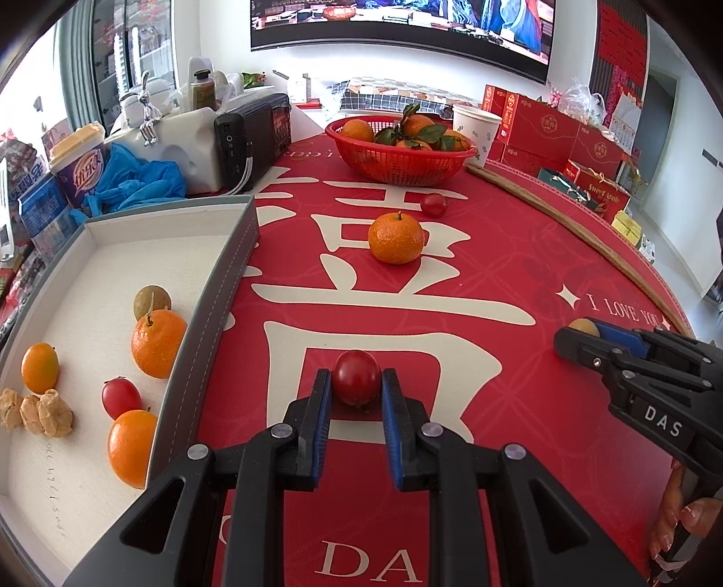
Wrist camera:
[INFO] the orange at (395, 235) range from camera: 0.165 m
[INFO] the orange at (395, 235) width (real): 0.036 m
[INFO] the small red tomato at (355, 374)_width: 0.020 m
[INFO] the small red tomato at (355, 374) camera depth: 0.109 m
